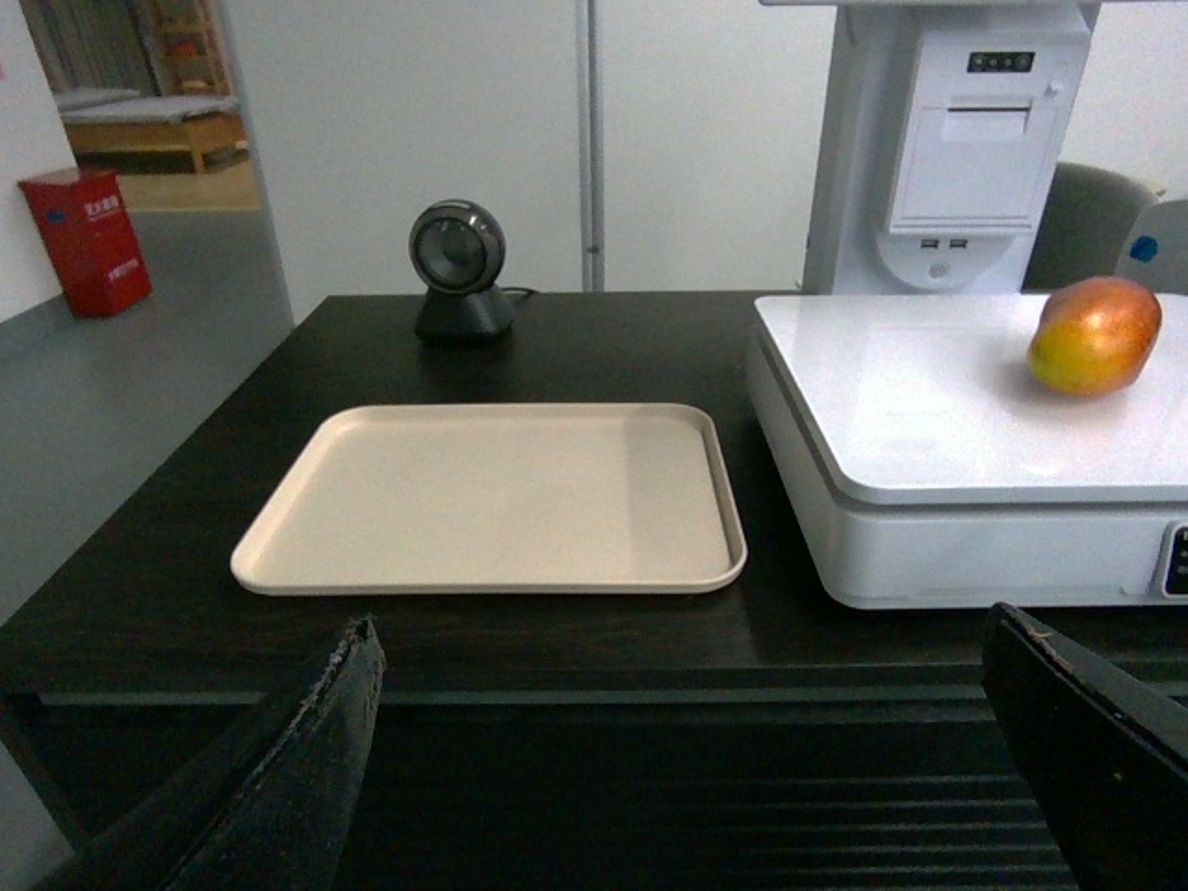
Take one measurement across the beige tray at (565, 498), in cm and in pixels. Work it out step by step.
Physical size ≈ 30.2 cm
Opposite edges: (269, 500), (731, 497)
Size in pixels = √((731 - 269)² + (500 - 497)²) = 462 px
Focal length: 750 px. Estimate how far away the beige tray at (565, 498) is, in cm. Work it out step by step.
Depth = focal length · physical size / size in pixels = 750 · 30.2 / 462 = 49.0 cm
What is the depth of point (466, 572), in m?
0.441
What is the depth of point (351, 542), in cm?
46.6
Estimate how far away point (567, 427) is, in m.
0.586
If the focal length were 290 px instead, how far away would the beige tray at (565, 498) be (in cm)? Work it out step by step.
Depth = focal length · physical size / size in pixels = 290 · 30.2 / 462 = 19.0 cm
